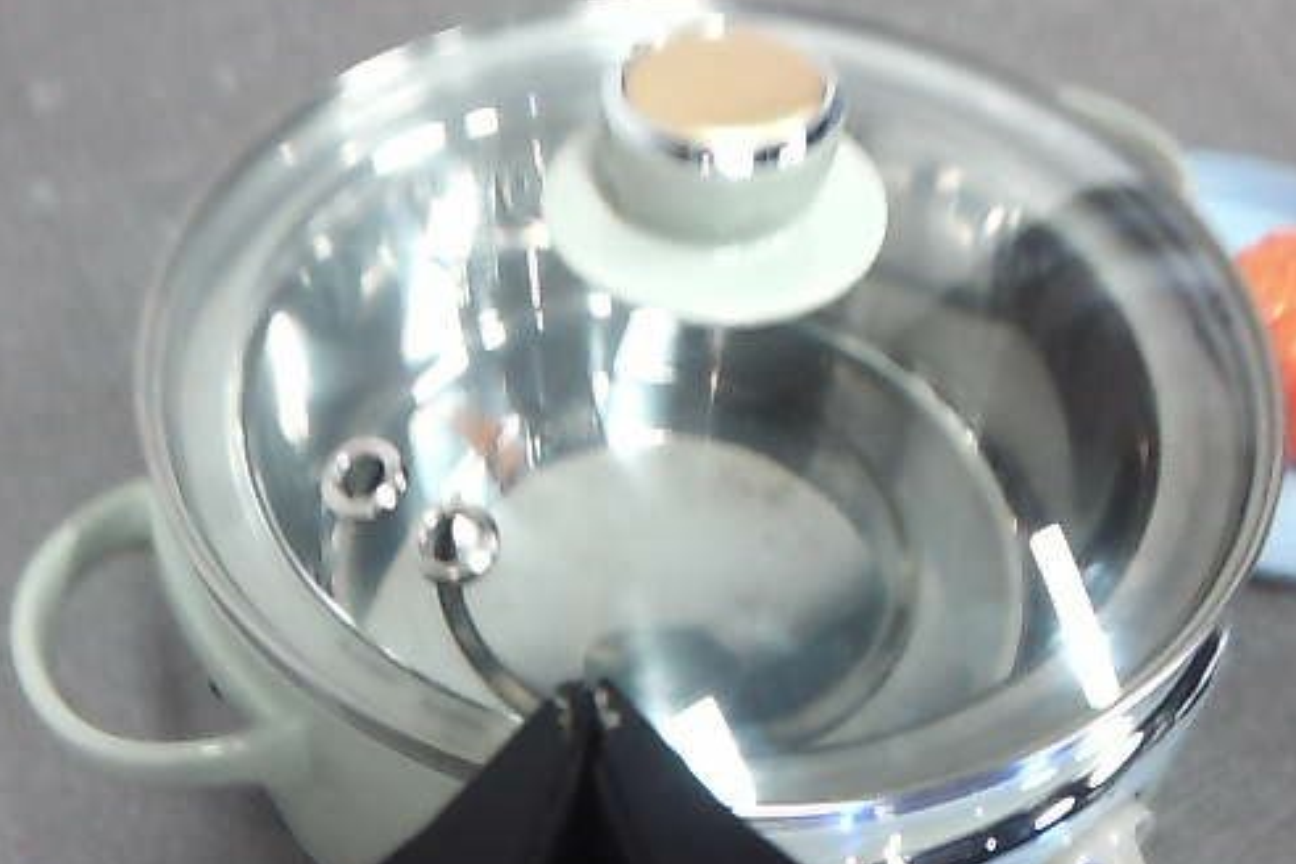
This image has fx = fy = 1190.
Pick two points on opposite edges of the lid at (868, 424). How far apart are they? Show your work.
Physical span ≈ 23.7 cm
Edge pixels: (149, 318), (1274, 484)
Apparent span = √((1274 − 149)² + (484 − 318)²) = 1137 px
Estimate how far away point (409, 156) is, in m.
0.312
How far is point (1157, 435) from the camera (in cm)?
26.0
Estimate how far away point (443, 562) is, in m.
0.291
